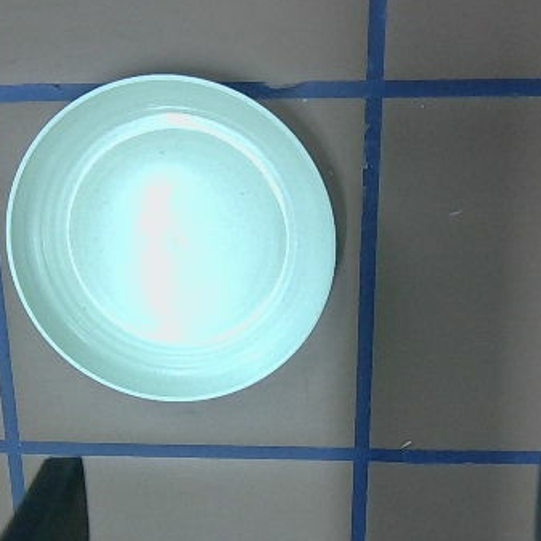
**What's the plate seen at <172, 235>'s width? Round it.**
0.20 m

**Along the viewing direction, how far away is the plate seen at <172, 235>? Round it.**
0.46 m

